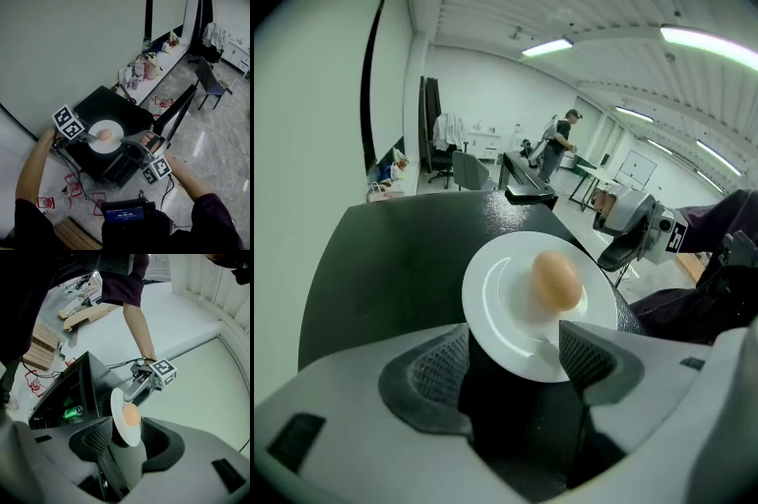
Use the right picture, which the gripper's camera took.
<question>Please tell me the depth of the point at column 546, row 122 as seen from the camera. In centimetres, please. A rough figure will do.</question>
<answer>334</answer>
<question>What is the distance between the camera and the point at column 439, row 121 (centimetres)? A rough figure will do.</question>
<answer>190</answer>
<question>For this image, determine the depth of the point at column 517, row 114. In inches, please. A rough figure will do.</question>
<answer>118</answer>
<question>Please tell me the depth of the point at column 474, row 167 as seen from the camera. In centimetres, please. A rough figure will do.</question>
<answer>134</answer>
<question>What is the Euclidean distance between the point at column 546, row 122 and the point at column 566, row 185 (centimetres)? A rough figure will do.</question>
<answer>199</answer>
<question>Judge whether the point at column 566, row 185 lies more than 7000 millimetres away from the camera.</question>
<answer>No</answer>
